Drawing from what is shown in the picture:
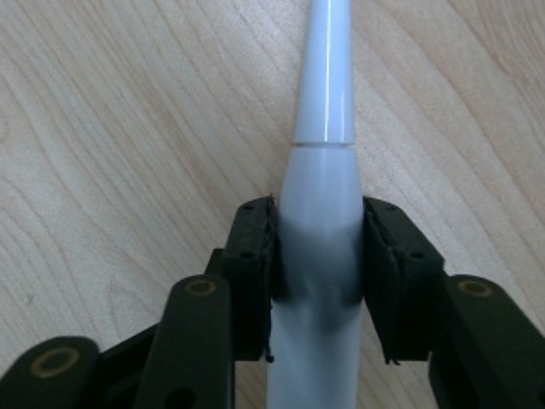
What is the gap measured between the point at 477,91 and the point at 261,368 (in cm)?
10.0

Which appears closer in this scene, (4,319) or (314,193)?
(314,193)

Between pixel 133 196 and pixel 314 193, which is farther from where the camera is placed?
pixel 133 196

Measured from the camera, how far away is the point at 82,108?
0.108 metres

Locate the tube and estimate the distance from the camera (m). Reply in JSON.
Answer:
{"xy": [321, 247], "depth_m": 0.081}

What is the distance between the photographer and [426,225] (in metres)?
0.108

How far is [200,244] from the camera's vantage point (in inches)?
4.41

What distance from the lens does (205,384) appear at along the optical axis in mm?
49

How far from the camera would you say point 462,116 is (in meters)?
0.103

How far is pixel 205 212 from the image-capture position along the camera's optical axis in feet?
0.363

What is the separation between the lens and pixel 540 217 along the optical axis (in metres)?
0.107

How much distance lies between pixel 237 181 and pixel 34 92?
63mm

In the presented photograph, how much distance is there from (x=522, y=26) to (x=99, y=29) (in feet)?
0.385

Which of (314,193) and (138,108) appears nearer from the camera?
(314,193)

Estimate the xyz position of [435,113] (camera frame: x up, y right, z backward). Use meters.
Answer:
(0.026, 0.046, -0.104)

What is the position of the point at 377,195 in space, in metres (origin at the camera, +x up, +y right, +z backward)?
(0.003, 0.031, -0.108)

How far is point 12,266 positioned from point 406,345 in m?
0.115

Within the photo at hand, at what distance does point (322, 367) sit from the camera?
8.5cm
